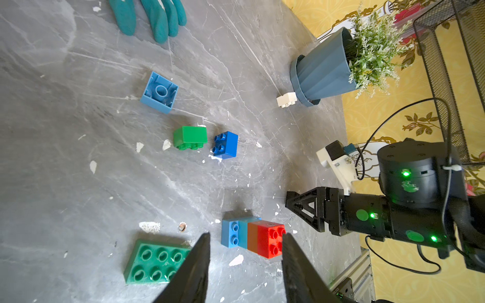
measured fingertip distance to the blue brick seen at (159, 96)	18 centimeters
measured fingertip distance to the small green brick seen at (155, 261)	13 centimeters
